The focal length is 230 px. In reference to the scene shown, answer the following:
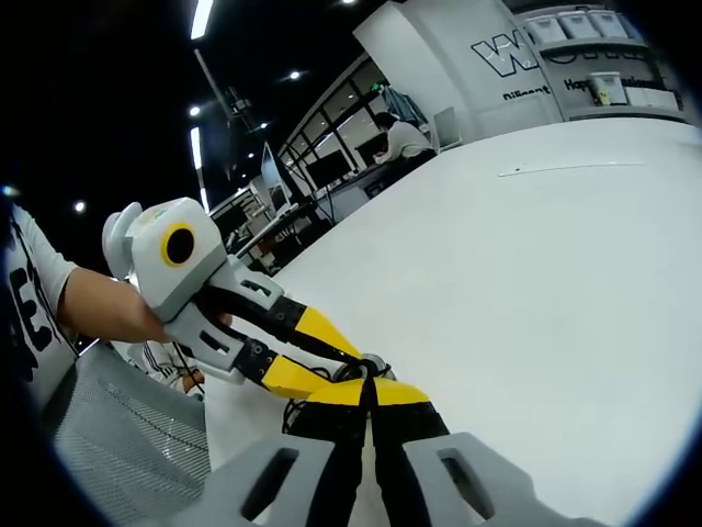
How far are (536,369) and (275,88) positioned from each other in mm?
3959

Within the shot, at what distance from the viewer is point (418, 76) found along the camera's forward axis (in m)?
1.674

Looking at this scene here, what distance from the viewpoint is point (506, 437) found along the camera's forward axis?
7.2cm

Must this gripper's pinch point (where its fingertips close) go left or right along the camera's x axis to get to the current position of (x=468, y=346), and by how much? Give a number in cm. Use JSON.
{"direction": "right", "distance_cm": 6.5}

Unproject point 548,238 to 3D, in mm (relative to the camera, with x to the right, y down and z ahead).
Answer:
(170, -29, 159)

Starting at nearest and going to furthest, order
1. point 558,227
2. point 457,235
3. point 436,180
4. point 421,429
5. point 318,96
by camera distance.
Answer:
1. point 421,429
2. point 558,227
3. point 457,235
4. point 436,180
5. point 318,96

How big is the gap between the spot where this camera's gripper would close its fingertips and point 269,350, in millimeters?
61

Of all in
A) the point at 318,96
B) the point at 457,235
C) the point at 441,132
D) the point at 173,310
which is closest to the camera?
the point at 173,310

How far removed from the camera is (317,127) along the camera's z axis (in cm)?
373.3

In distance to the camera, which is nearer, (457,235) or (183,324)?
(183,324)

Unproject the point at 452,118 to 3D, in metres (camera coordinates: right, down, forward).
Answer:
(0.848, -1.414, 1.704)

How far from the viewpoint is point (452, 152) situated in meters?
0.820

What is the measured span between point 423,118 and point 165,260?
256.7 centimetres

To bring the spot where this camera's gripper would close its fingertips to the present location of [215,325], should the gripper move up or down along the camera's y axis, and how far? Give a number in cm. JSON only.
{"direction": "up", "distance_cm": 2.4}

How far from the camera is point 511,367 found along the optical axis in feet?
0.332

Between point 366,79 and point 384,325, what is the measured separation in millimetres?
3784

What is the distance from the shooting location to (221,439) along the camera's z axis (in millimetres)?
157

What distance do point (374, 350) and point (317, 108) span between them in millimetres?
4469

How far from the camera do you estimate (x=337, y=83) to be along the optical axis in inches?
113.62

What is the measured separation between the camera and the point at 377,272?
28.8 centimetres

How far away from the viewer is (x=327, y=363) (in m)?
0.192

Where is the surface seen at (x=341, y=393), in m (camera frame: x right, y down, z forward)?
(-0.008, 0.052, 0.088)

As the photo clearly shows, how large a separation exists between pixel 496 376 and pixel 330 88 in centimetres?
425.5

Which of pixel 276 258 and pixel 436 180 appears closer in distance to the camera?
pixel 436 180

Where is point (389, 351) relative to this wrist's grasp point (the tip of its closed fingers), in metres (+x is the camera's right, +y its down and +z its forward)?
(0.018, 0.000, 0.042)

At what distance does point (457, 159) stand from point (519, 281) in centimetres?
65.4

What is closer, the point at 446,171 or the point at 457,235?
the point at 457,235
